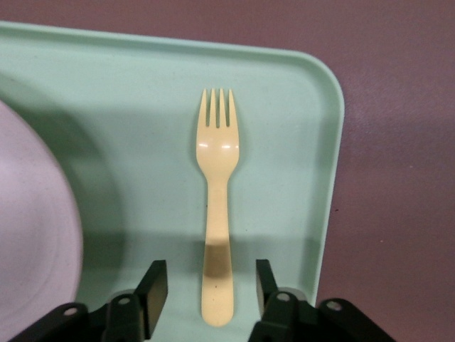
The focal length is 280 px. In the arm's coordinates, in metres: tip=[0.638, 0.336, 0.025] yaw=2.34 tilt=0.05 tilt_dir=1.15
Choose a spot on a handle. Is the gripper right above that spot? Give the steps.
Handle: pixel (217, 302)
Spot straight below the gripper: (211, 262)
Offset right in the image ≈ 0.003 m
Offset up in the image ≈ -0.029 m
Image right, in the arm's axes = (cos(yaw), sin(yaw)) = (cos(2.34), sin(2.34)) = (-0.696, 0.718)
Image up, in the arm's axes = (-sin(yaw), cos(yaw)) = (-0.718, -0.696)
Move = offset right × image right + offset up × image up = 0.003 × (-0.696, 0.718) + (-0.029) × (-0.718, -0.696) = (0.019, 0.022) m
New position = tip + move = (0.638, 0.336) + (0.019, 0.022) = (0.657, 0.358) m
Length of the move = √(0.019² + 0.022²) = 0.029 m
Lined up (within 0.02 m)? 0.029 ≥ 0.02, so no
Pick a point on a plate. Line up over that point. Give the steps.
Plate: pixel (40, 227)
Spot straight below the gripper: (211, 262)
Offset right in the image ≈ -0.108 m
Offset up in the image ≈ 0.024 m
Image right, in the arm's axes = (cos(yaw), sin(yaw)) = (cos(2.34), sin(2.34)) = (-0.696, 0.718)
Image up, in the arm's axes = (-sin(yaw), cos(yaw)) = (-0.718, -0.696)
Move = offset right × image right + offset up × image up = -0.108 × (-0.696, 0.718) + 0.024 × (-0.718, -0.696) = (0.058, -0.094) m
New position = tip + move = (0.638, 0.336) + (0.058, -0.094) = (0.696, 0.242) m
Length of the move = √(0.058² + (-0.094)²) = 0.110 m
Lined up to begin with (within 0.02 m)? 0.110 ≥ 0.02, so no
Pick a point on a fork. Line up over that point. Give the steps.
Fork: pixel (217, 138)
Spot straight below the gripper: (211, 262)
Offset right in the image ≈ 0.005 m
Offset up in the image ≈ 0.079 m
Image right, in the arm's axes = (cos(yaw), sin(yaw)) = (cos(2.34), sin(2.34)) = (-0.696, 0.718)
Image up, in the arm's axes = (-sin(yaw), cos(yaw)) = (-0.718, -0.696)
Move = offset right × image right + offset up × image up = 0.005 × (-0.696, 0.718) + 0.079 × (-0.718, -0.696) = (-0.060, -0.051) m
New position = tip + move = (0.638, 0.336) + (-0.060, -0.051) = (0.578, 0.285) m
Length of the move = √((-0.060)² + (-0.051)²) = 0.079 m
Lined up to begin with (within 0.02 m)? 0.079 ≥ 0.02, so no
